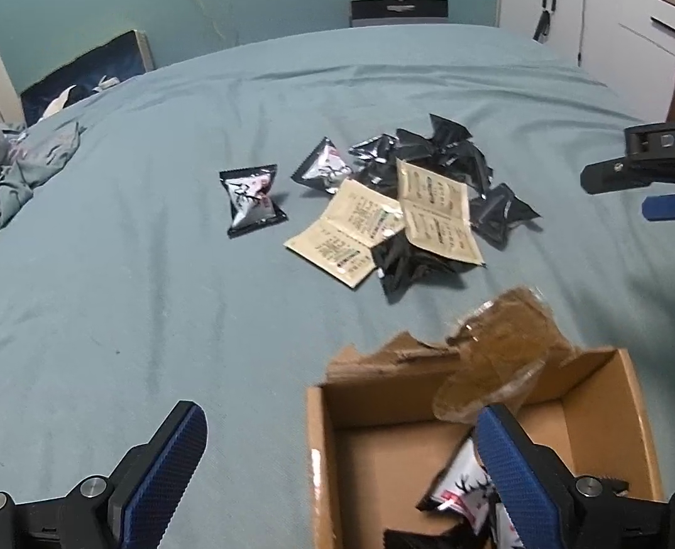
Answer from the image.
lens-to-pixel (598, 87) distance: 55.8 cm
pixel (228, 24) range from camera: 139.6 cm
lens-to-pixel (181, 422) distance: 9.5 cm
